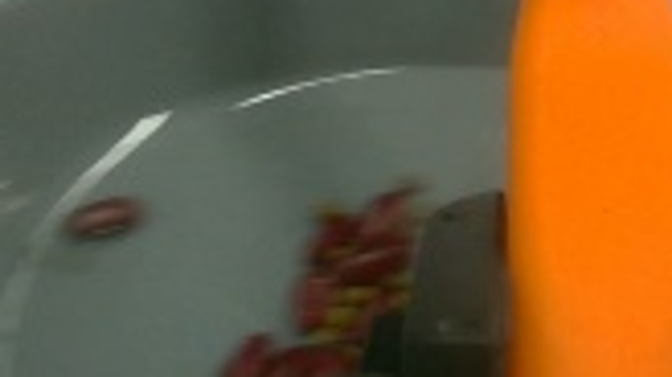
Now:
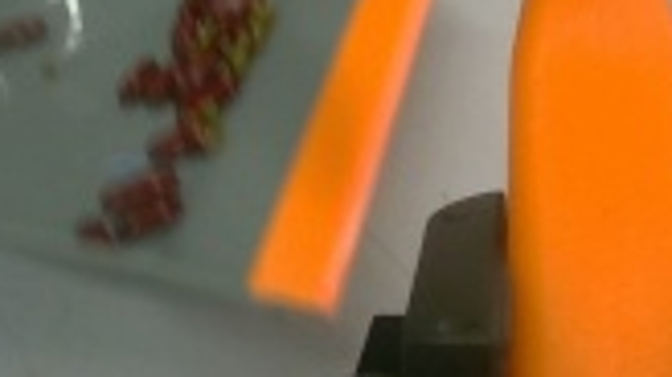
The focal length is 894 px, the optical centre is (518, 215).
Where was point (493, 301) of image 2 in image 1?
on the gripper
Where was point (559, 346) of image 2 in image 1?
moved
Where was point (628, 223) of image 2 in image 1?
moved
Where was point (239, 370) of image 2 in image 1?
out of view
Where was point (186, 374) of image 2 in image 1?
out of view
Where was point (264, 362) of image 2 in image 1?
out of view
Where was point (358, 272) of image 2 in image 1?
out of view
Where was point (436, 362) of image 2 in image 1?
on the gripper
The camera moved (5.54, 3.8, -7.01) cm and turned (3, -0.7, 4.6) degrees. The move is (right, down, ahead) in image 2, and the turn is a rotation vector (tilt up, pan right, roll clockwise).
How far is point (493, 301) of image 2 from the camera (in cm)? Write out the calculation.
Match in image 1: it moves with the camera, so can't triangulate
Estimated depth ~ 8.3 cm
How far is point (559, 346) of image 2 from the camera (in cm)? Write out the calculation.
Match in image 1: it moved, so can't triangulate
Estimated depth ~ 8.5 cm
